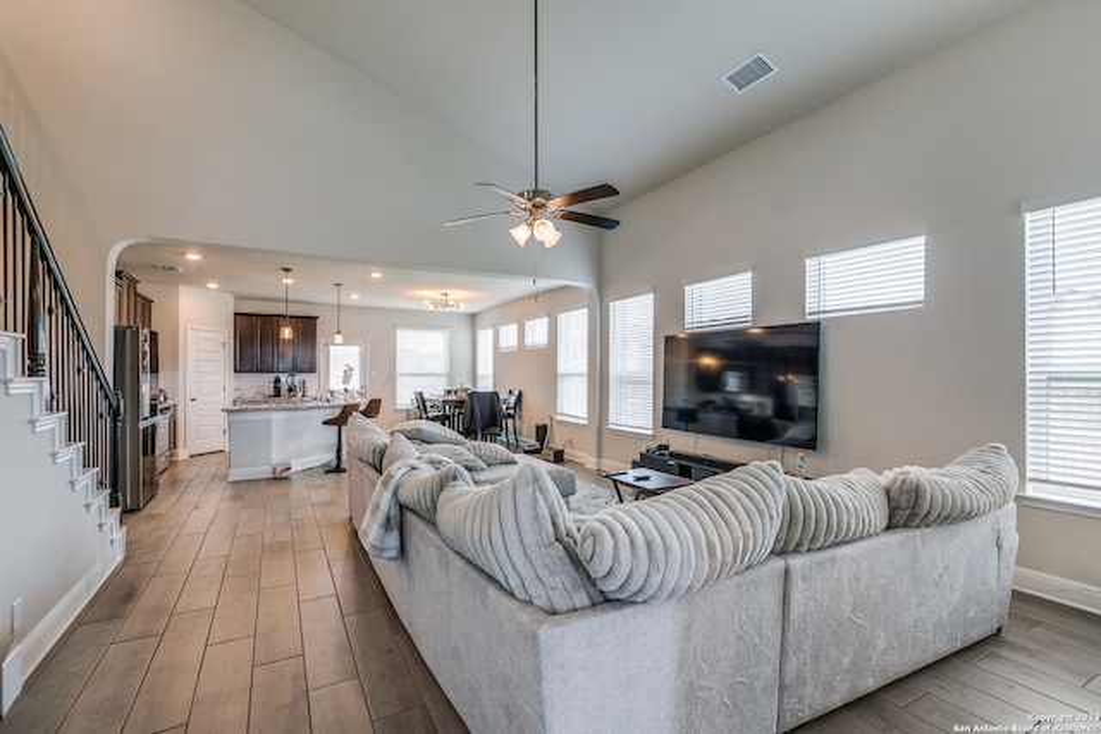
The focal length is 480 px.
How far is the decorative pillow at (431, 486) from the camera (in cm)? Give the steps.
Edge pixels: (409, 510), (456, 464)
Real size ≈ 27.9 cm
Size in pixels = √((456 - 409)² + (510 - 464)²) = 66 px
Distance from the camera = focal length × real size / size in pixels = 480 × 27.9 / 66 = 202.9 cm
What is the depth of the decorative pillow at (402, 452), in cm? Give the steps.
Edge pixels: (380, 471), (419, 453)
Real size ≈ 25.2 cm
Size in pixels = √((419 - 380)² + (471 - 453)²) = 43 px
Distance from the camera = focal length × real size / size in pixels = 480 × 25.2 / 43 = 281.3 cm
